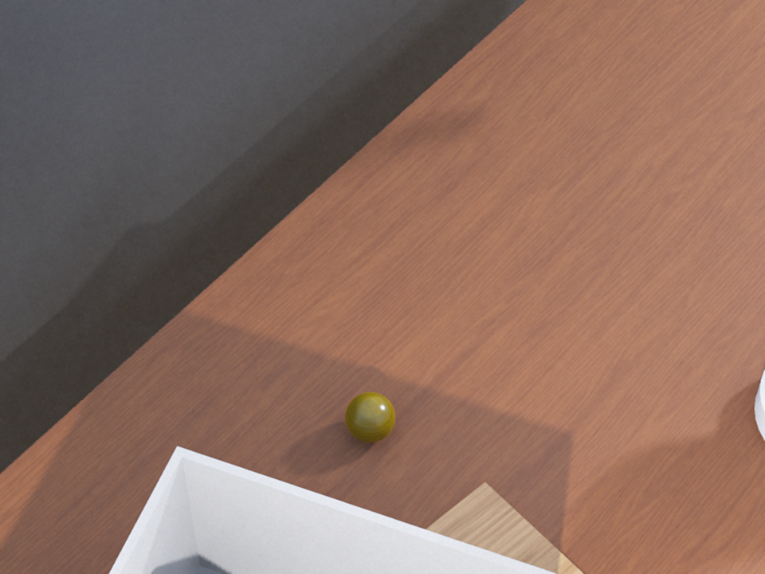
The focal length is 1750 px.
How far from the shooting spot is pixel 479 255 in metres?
1.628

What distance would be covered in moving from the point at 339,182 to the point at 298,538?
462 millimetres

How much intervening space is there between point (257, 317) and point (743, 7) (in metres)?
0.636

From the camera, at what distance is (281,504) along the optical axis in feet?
4.233

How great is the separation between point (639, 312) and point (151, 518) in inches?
21.08

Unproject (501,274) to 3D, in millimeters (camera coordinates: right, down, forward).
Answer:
(110, -11, 1614)

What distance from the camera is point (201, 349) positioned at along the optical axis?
5.124 feet

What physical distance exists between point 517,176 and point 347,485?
0.381 metres

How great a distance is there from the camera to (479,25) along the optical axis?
2213mm

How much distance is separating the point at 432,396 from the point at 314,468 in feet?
0.411

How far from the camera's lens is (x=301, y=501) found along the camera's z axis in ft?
4.186

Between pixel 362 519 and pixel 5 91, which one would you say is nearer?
pixel 362 519

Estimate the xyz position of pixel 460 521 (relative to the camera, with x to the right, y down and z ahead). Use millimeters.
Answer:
(65, 195, 1453)

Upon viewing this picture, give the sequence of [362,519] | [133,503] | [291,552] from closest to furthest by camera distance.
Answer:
[362,519] → [291,552] → [133,503]

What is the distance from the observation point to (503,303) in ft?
5.230

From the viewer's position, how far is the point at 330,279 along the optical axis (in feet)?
5.283

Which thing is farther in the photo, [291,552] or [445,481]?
[445,481]

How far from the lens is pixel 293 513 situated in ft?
4.245

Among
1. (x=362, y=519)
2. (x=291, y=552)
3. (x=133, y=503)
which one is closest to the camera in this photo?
(x=362, y=519)

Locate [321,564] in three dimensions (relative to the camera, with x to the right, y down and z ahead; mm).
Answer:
(-47, 212, 1341)

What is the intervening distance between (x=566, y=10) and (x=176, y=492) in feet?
2.514

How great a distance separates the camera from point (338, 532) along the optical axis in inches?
50.83

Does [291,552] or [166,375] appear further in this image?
[166,375]
